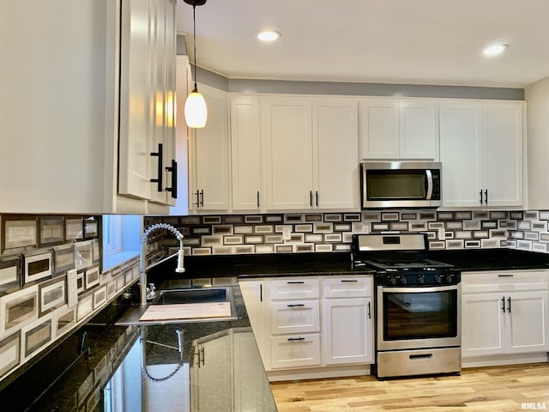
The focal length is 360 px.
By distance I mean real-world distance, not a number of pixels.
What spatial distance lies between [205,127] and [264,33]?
2.87ft

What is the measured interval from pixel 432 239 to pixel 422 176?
2.48ft

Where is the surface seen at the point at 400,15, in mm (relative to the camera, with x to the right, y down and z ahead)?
(749, -1133, 2154)

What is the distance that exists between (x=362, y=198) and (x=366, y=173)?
0.73 ft

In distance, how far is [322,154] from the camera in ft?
10.4

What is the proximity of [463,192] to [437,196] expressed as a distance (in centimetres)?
33

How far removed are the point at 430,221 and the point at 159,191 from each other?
317 cm

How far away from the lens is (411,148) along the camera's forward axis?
10.7 feet

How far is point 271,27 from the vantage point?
7.47 ft

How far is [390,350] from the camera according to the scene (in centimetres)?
288

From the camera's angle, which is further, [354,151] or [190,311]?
[354,151]

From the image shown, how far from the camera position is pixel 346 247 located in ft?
11.3

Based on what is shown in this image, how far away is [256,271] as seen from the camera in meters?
2.97

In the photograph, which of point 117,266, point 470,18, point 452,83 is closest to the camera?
point 117,266

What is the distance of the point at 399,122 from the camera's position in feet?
10.7

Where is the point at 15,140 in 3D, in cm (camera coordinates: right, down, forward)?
(-42, -11, 59)

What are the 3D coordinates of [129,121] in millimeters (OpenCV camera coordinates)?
(-287, -167, 712)

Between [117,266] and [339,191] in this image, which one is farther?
[339,191]

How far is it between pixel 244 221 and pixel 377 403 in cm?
178

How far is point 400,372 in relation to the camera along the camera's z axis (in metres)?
2.88

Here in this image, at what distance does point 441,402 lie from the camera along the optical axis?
2.54 m

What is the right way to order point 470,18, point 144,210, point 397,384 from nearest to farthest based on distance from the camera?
point 144,210 → point 470,18 → point 397,384

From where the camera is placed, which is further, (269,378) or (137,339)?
(269,378)
